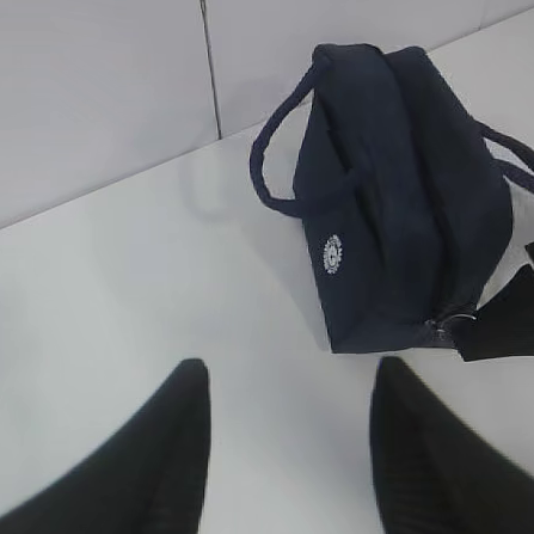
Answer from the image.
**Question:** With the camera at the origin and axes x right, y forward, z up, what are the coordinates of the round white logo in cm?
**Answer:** (4.4, 47.3, -0.4)

